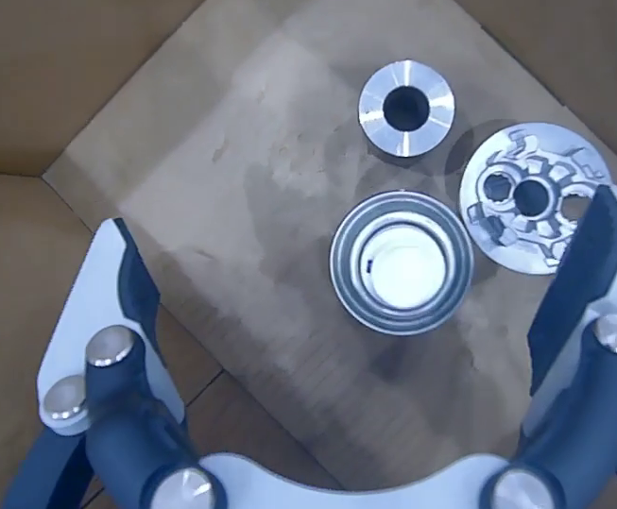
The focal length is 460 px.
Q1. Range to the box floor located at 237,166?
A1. approx. 0.24 meters

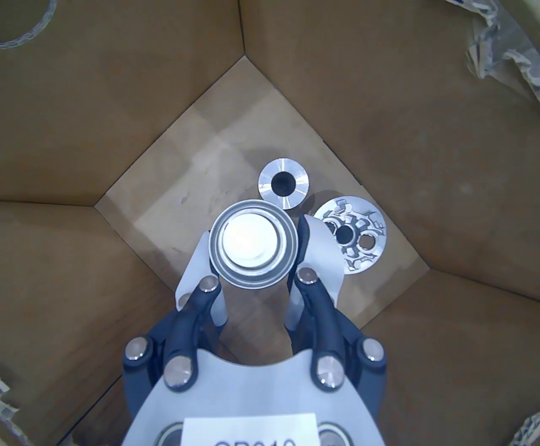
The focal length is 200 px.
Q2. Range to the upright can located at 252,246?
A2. approx. 0.10 meters

